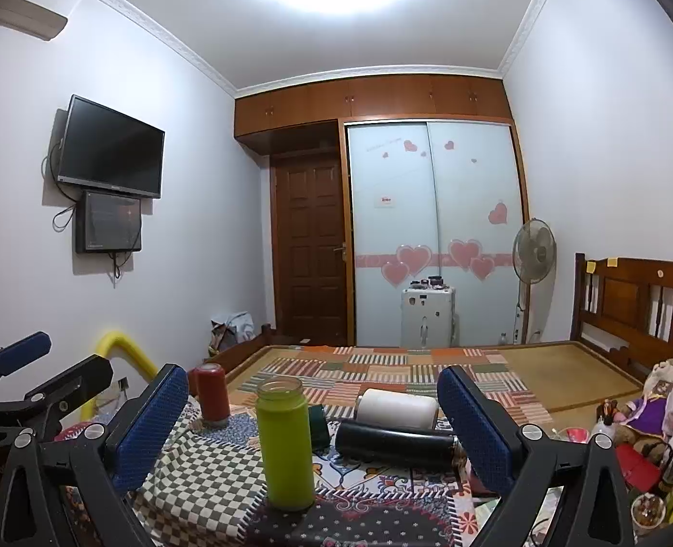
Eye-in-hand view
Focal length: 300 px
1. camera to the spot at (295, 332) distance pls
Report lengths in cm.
That's 316.5 centimetres.
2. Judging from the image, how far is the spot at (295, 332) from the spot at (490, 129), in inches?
Looks like 110.2 inches.
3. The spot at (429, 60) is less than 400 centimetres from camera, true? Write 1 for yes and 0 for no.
1
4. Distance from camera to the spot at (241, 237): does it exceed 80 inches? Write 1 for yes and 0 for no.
1
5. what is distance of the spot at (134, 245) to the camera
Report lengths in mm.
Looks like 1289 millimetres.
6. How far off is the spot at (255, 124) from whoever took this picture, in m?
Close to 2.467 metres.
